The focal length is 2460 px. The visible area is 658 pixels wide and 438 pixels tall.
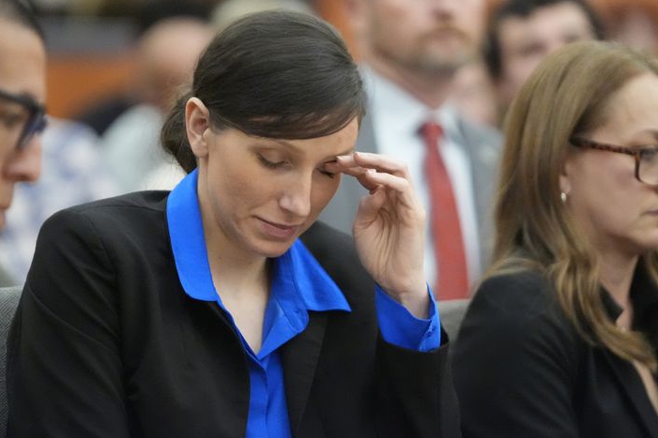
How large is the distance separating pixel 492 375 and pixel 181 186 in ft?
2.64

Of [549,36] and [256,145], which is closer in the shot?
[256,145]

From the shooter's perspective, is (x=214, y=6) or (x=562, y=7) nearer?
(x=562, y=7)

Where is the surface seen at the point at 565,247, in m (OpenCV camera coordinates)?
(0.50, 0.06, 5.20)

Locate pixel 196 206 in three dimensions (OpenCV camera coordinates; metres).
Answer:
(-0.24, -0.02, 4.52)

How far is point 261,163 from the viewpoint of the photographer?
4261 mm

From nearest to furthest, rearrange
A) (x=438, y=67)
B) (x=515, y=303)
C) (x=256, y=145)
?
(x=256, y=145), (x=515, y=303), (x=438, y=67)

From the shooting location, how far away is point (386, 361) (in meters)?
4.54

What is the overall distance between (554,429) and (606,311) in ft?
1.55

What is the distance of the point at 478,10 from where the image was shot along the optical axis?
8.17 metres

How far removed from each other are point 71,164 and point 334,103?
5.09 m

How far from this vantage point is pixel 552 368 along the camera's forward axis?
16.2 feet

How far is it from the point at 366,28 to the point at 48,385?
416cm

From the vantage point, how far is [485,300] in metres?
5.12

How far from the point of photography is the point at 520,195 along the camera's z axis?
541cm

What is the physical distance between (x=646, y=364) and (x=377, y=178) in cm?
96

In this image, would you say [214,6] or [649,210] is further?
[214,6]

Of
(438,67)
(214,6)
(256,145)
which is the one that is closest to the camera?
(256,145)

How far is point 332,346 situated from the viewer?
15.1ft

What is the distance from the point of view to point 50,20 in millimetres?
12052

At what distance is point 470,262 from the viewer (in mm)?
7323

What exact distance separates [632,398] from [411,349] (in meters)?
0.74

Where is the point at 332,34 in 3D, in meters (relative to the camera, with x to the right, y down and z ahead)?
(0.01, -0.34, 4.46)
